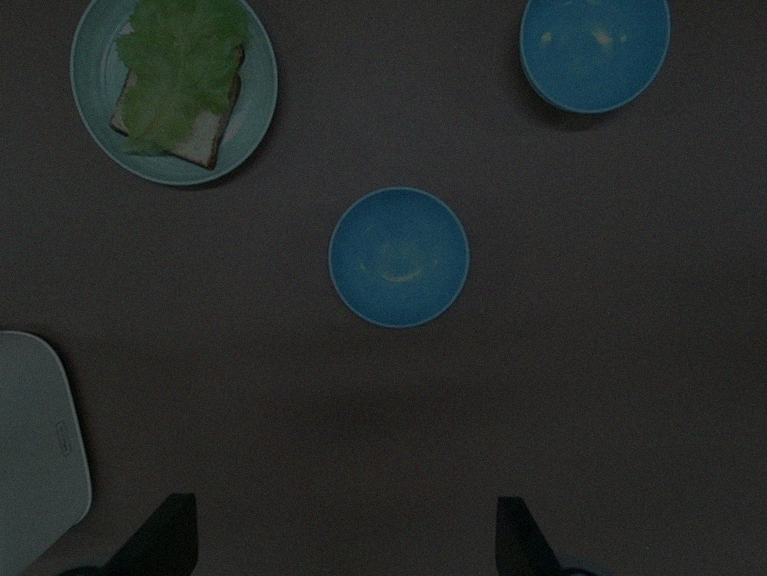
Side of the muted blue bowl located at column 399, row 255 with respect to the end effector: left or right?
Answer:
Right
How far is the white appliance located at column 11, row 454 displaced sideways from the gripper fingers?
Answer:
Left 32.5 cm
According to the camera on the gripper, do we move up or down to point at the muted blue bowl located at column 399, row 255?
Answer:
Up
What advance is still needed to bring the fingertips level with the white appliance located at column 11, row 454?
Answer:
Around 28.3 cm
